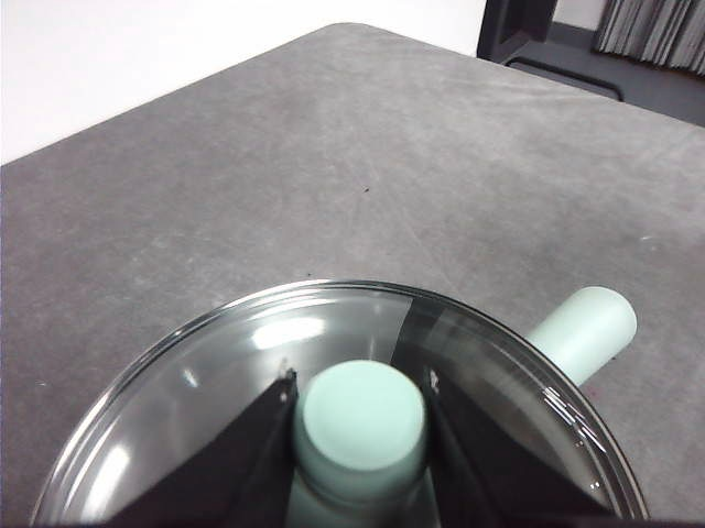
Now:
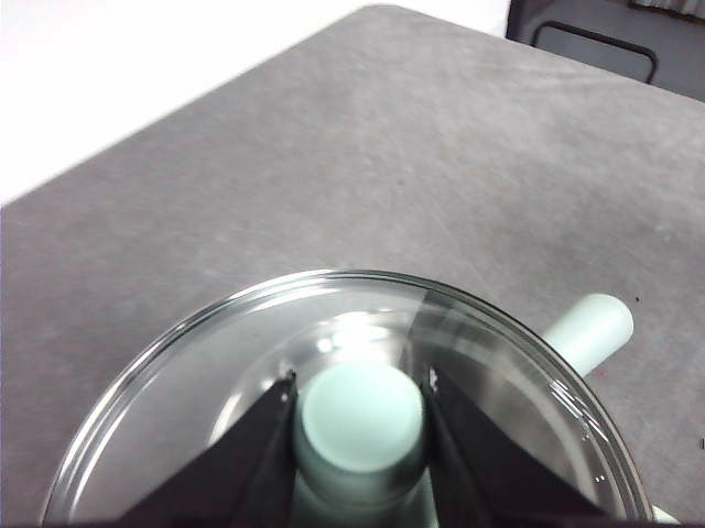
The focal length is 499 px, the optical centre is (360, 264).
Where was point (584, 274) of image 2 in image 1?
[567, 285]
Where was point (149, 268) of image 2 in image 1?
[71, 277]
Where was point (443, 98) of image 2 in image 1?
[412, 109]
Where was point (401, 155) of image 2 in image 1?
[368, 163]
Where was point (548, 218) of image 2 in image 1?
[525, 227]
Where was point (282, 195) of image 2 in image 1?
[235, 200]
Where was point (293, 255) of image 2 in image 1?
[243, 263]
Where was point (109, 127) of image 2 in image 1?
[44, 127]
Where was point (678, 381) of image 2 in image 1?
[679, 400]
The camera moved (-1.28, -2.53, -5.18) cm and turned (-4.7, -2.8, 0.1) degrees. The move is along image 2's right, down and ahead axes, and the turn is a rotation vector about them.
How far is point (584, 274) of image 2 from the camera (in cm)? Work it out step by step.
Match in image 1: (567, 285)
Lens distortion: small
Without the rotation = (567, 285) rotated by (4.7, 2.8, -0.1) degrees = (596, 244)
Disparity in y = 244 − 274 = -30 px
Pixels from centre = 244 − 264 = -20 px
Depth = (focal length × move down − pixels from centre × move ahead) ÷ disparity = (499 × (-2.53) − (-20) × (-5.18)) ÷ (-30) = (-1262.47 − 103.6) ÷ (-30) = -1366.07 ÷ (-30) = 45.5 cm
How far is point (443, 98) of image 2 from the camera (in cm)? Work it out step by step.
Match in image 1: (412, 109)
Lens distortion: small
Without the rotation = (412, 109) rotated by (4.7, 2.8, -0.1) degrees = (438, 62)
Disparity in y = 62 − 98 = -36 px
Pixels from centre = 62 − 264 = -202 px
Depth = (focal length × move down − pixels from centre × move ahead) ÷ disparity = (499 × (-2.53) − (-202) × (-5.18)) ÷ (-36) = (-1262.47 − 1046.36) ÷ (-36) = -2308.83 ÷ (-36) = 64.1 cm
